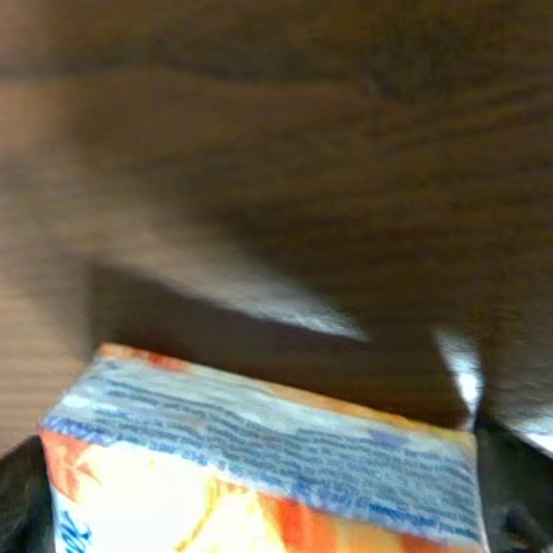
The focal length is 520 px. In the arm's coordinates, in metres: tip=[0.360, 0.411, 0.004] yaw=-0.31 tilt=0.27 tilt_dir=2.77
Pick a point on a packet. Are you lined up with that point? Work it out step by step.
Packet: at (223, 474)
Where the gripper would land: (252, 472)
Offset right in the picture ≈ 0.001 m
Offset up in the picture ≈ 0.014 m
Picture right, in the arm's axes = (cos(yaw), sin(yaw)) = (cos(-0.31), sin(-0.31)) = (0.952, -0.305)
Picture up, in the arm's axes = (-sin(yaw), cos(yaw)) = (0.305, 0.952)
Move = offset right * picture right + offset up * picture up = 0.001 * (0.952, -0.305) + 0.014 * (0.305, 0.952) = (0.005, 0.013) m
Target = tip + move = (0.360, 0.411) + (0.005, 0.013) = (0.365, 0.424) m
Length of the move = sqrt(0.005^2 + 0.013^2) = 0.014 m
Lined up (within 0.02 m)? 0.014 < 0.02, so yes
